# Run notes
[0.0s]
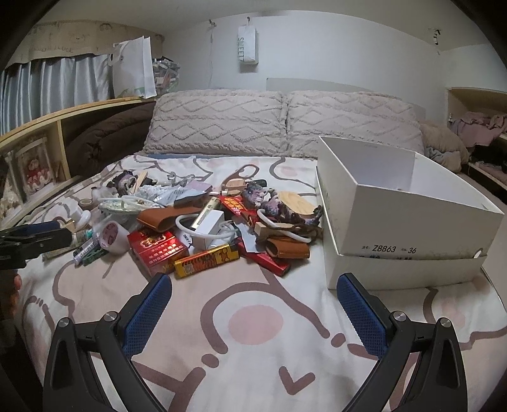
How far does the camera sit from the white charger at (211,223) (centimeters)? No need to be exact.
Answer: 25 cm
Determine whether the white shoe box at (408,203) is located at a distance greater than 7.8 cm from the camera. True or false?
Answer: true
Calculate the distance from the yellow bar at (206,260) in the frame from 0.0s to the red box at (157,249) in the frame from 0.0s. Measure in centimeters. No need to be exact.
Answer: 6 cm
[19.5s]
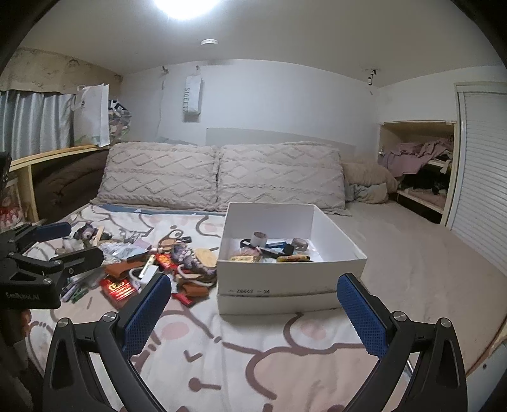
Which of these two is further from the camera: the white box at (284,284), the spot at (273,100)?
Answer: the spot at (273,100)
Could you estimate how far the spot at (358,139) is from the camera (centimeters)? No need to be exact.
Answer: 132 cm
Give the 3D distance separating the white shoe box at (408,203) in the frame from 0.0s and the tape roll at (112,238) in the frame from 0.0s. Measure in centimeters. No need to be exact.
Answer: 35 cm
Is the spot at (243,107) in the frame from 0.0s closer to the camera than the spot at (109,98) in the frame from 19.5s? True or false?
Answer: true
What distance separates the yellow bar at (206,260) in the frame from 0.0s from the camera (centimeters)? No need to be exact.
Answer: 21 cm
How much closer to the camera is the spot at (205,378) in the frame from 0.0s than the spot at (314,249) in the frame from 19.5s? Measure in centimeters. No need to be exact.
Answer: 45 cm
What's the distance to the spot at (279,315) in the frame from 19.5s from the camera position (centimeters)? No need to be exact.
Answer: 32 cm
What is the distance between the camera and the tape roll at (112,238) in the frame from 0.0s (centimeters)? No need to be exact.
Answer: 23 cm
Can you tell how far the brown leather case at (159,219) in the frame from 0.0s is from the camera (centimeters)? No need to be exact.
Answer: 23 cm
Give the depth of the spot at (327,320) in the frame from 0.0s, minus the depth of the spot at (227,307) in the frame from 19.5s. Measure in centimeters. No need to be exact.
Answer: -16 cm
